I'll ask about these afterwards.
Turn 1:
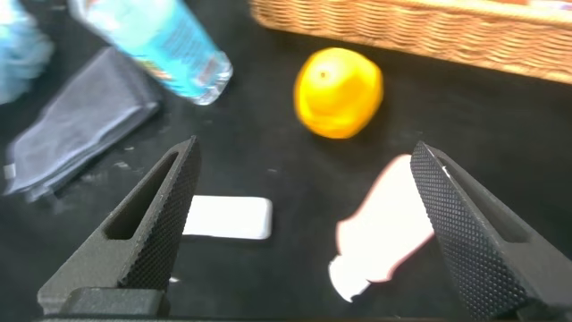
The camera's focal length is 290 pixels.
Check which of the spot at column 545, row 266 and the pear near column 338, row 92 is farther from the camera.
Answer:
the pear near column 338, row 92
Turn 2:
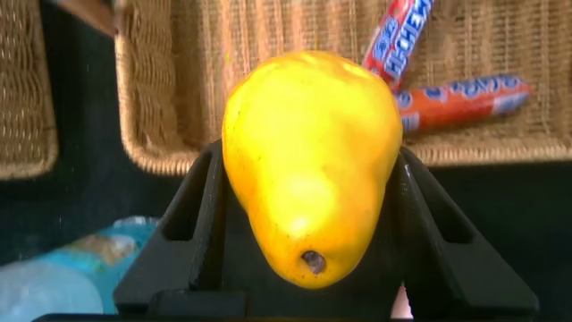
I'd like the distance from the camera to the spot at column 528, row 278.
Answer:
22.8 cm
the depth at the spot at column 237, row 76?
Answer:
23.6 cm
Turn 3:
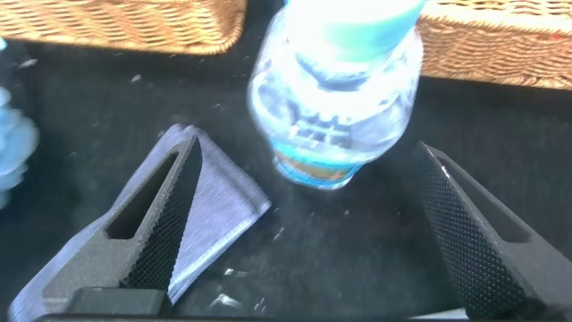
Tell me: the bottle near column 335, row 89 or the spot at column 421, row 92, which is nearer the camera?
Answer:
the bottle near column 335, row 89
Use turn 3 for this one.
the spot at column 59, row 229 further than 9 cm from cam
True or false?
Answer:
true
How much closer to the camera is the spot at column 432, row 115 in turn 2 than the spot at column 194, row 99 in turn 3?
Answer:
4.4 cm
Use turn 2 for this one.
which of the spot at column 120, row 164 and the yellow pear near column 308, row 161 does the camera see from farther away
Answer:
the spot at column 120, row 164
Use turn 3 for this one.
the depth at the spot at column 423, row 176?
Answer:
11.3 cm
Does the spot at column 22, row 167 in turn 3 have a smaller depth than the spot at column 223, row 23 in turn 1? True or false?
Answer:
true
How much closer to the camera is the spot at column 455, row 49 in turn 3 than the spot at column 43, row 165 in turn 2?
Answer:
5.2 cm
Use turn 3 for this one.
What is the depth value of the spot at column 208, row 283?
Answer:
21.1 cm
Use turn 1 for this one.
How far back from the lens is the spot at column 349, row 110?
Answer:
21.5 cm
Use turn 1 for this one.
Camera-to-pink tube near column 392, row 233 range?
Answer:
20.8 cm
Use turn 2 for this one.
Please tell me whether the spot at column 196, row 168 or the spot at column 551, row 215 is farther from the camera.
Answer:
the spot at column 551, row 215
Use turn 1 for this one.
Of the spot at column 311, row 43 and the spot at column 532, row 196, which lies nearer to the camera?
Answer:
the spot at column 532, row 196
